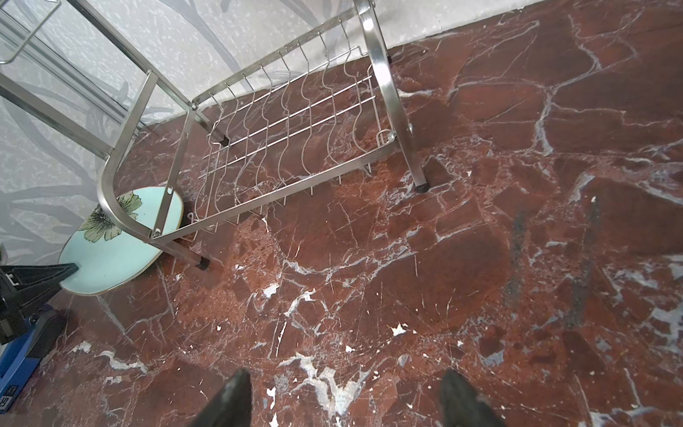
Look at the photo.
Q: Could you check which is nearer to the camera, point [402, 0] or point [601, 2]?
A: Point [601, 2]
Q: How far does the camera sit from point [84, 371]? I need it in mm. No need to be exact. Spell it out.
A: Four hundred twelve millimetres
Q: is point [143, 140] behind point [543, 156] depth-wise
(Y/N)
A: Y
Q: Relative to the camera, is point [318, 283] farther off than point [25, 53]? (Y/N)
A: N
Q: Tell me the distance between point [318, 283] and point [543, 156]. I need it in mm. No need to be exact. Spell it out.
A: Two hundred fifty-seven millimetres
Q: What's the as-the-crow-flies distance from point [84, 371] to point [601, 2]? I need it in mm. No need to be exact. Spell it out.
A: Eight hundred three millimetres
